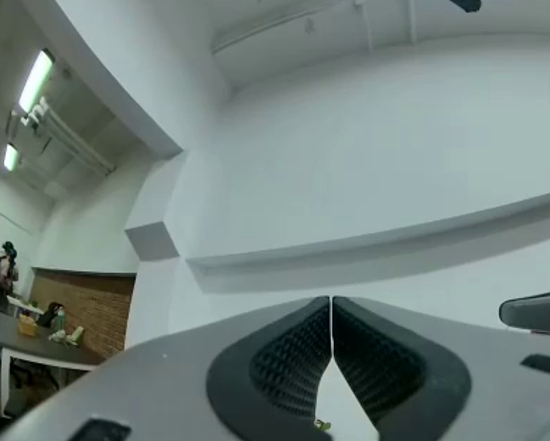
* **the surface at x=168, y=126 depth estimate:** 1.30 meters
* **the surface at x=201, y=229 depth from viewpoint:** 1.22 meters
* **the surface at x=222, y=211 distance to camera:** 1.20 meters
